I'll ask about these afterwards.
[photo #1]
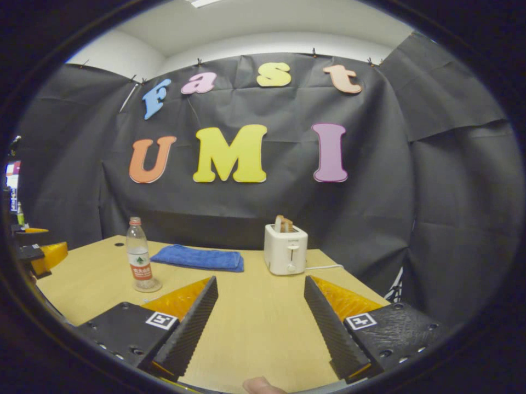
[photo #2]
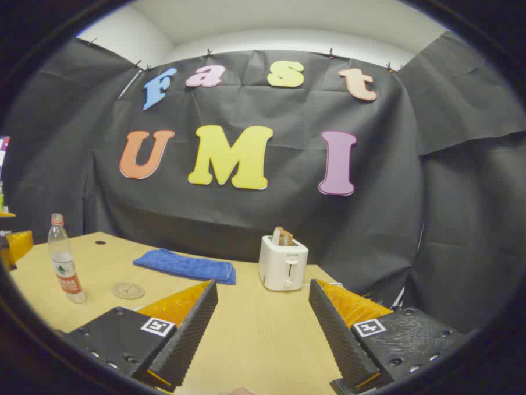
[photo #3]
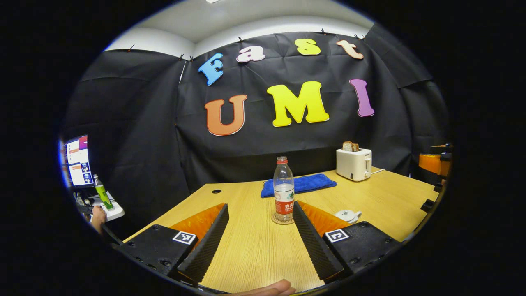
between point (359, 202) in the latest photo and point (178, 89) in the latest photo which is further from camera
The more distant is point (178, 89) in the latest photo.
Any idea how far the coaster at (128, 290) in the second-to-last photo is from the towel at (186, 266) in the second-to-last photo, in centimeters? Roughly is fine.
approx 27 cm
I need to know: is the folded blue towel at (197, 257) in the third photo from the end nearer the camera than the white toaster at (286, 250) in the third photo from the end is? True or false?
false
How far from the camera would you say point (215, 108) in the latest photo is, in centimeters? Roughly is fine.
About 75 cm from the camera.
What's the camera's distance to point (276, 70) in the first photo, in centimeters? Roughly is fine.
The camera is 78 cm from point (276, 70) in the first photo.
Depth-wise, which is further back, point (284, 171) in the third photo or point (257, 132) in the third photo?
It would be point (257, 132) in the third photo.
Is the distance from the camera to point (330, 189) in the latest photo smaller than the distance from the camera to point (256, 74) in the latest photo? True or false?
true
